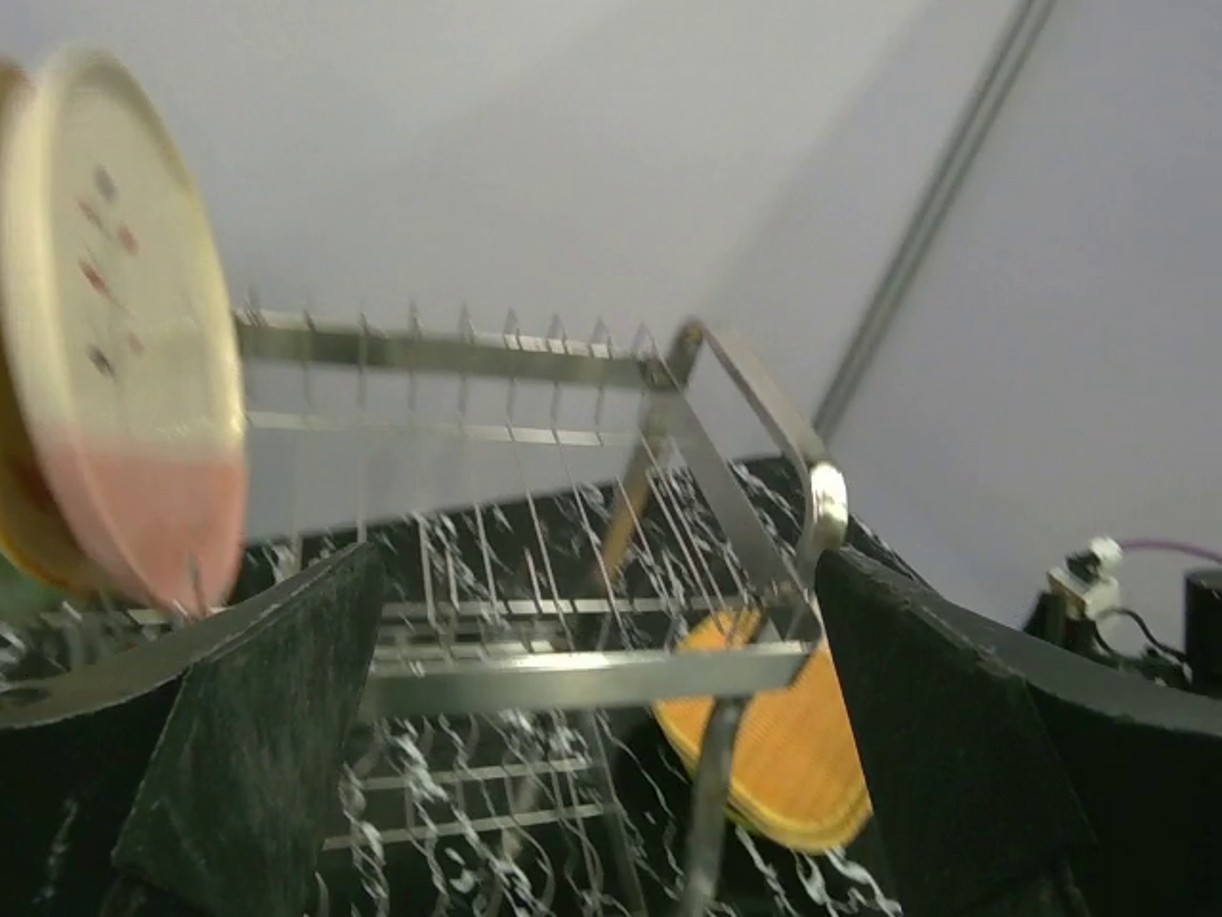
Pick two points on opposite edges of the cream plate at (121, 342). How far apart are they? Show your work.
True size ~ 18.1 cm
Edge pixels: (62, 52), (173, 604)
Apparent size = sqrt((173 - 62)**2 + (604 - 52)**2) = 563 px
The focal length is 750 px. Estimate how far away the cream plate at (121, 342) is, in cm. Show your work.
Distance = focal length * true size / apparent size = 750 * 18.1 / 563 = 24.1 cm
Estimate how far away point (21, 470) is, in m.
0.227
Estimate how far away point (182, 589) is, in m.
0.273
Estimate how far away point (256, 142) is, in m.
0.525
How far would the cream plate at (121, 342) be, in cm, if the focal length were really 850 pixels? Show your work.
Distance = focal length * true size / apparent size = 850 * 18.1 / 563 = 27.3 cm
